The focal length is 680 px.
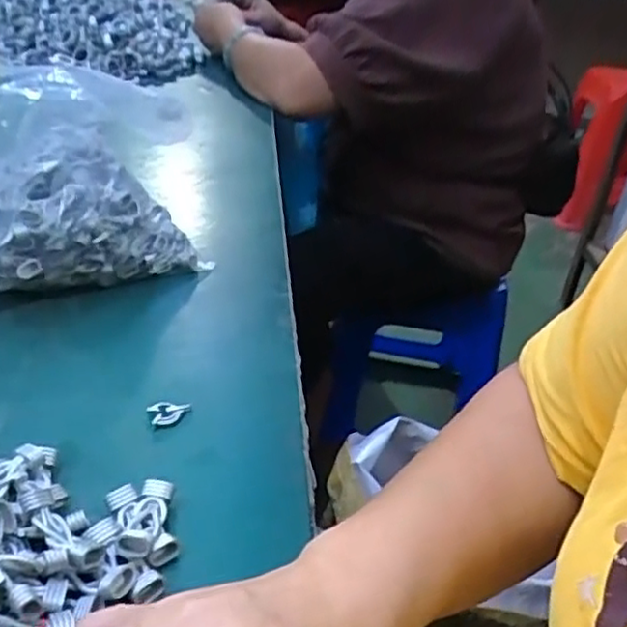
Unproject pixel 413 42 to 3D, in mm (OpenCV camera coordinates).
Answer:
(111, -298, 754)

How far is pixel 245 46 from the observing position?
781mm

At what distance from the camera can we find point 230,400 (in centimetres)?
40.5

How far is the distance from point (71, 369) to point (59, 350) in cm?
2.3

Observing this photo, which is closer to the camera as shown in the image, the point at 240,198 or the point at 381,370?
the point at 240,198

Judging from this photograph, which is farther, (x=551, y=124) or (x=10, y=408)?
(x=551, y=124)

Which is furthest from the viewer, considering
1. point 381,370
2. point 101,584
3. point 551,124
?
point 381,370

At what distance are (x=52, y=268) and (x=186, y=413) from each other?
0.15 meters

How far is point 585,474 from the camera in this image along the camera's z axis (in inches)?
11.90

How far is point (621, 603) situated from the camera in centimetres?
20.7

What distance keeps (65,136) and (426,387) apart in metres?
1.12

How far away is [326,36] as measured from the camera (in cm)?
73.7

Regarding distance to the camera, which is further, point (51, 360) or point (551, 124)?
point (551, 124)

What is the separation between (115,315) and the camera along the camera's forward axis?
469 millimetres

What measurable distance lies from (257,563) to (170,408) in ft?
0.36

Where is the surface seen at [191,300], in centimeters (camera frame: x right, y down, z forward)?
(-8.8, -0.9, 49.2)

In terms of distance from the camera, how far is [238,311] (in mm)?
491

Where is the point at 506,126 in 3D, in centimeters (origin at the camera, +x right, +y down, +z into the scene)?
(24.3, -23.6, 86.0)

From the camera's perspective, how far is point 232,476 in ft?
1.16

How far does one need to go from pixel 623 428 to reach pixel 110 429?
0.26 meters

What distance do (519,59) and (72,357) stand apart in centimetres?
65.8

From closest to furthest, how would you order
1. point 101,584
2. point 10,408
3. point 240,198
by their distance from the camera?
point 101,584 < point 10,408 < point 240,198

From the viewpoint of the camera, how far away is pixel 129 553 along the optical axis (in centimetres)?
29.5
